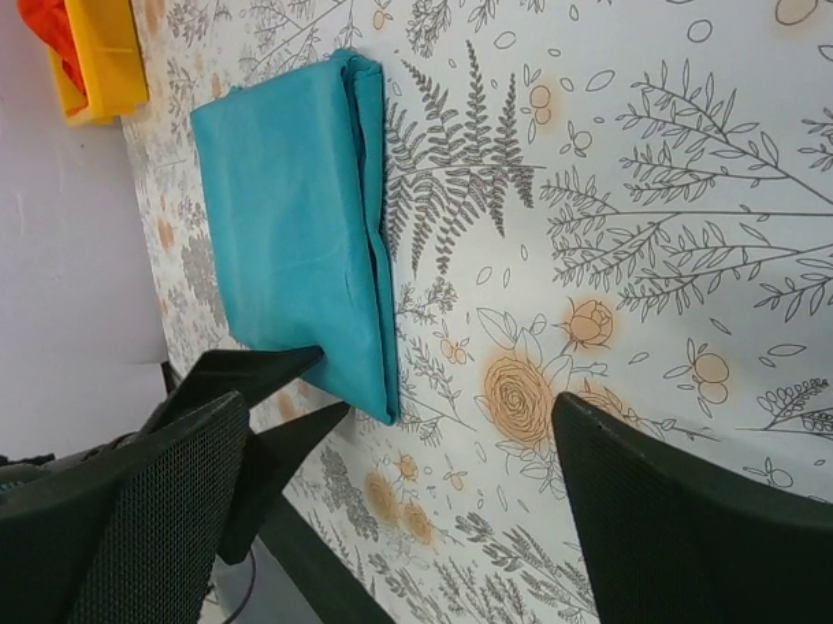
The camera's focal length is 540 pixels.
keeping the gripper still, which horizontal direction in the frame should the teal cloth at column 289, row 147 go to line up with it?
right
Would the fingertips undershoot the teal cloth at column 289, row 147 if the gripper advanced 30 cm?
No.
